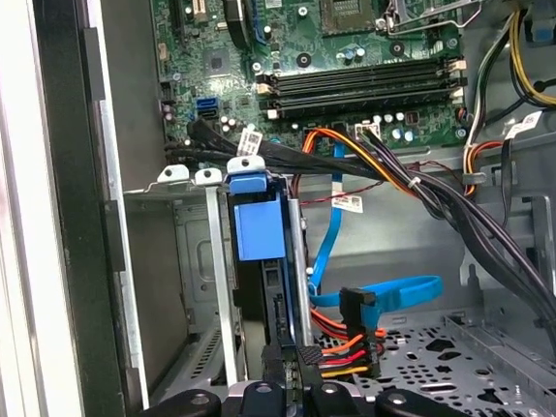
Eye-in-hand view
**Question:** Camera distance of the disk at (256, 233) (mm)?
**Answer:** 177

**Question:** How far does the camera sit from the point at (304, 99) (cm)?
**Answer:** 30.9

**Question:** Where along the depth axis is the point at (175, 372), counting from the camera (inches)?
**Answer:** 9.5

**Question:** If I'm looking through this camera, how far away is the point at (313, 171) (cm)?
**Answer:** 25.9

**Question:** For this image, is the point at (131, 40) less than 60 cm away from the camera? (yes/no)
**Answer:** Yes

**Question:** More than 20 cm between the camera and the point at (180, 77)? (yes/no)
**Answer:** Yes

